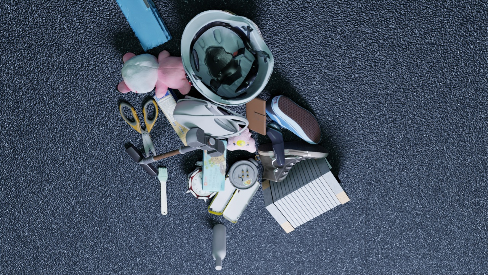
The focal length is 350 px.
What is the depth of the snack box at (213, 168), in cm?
117.8
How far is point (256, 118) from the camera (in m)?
1.121
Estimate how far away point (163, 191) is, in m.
1.283
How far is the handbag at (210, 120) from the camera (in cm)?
104.5
